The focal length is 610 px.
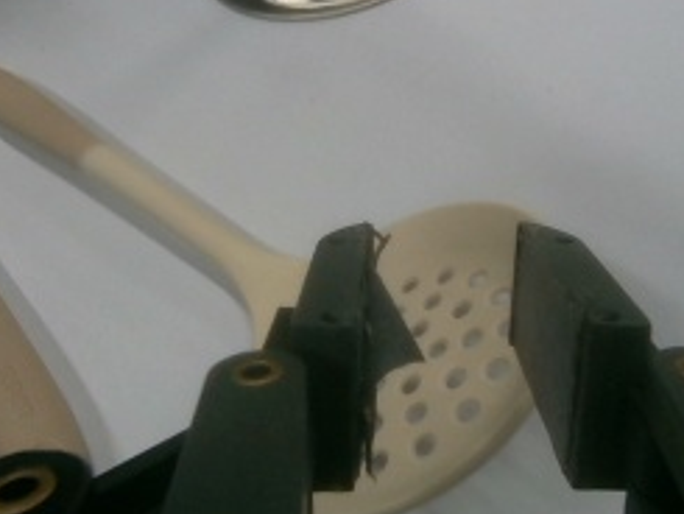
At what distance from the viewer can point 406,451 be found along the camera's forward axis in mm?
142

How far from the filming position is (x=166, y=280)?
0.235 m

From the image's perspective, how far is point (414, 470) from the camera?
136mm

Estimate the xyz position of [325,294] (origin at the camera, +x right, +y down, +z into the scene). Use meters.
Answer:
(-0.002, 0.005, 0.084)

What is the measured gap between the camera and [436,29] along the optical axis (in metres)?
0.276

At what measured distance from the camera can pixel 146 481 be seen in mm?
67

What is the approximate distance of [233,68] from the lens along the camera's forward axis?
0.290 metres

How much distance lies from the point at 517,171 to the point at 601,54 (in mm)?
72

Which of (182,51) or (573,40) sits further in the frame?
(182,51)

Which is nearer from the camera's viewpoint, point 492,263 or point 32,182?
point 492,263

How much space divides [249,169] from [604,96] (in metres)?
0.148

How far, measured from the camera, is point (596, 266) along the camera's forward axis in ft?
0.283

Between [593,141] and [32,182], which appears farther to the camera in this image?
[32,182]

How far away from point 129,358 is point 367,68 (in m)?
0.157

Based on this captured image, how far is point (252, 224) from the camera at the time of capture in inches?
9.46

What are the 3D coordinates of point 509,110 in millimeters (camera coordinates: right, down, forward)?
(69, -60, 241)

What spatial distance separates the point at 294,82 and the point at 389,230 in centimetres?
10.8
